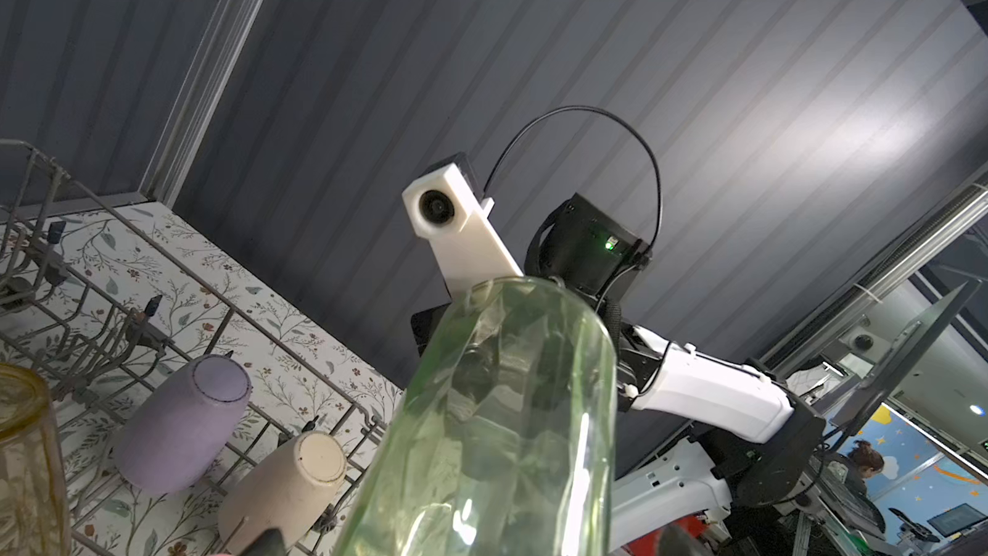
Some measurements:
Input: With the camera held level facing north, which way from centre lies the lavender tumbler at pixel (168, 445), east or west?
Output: West
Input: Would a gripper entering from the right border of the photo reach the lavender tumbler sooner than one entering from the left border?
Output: No
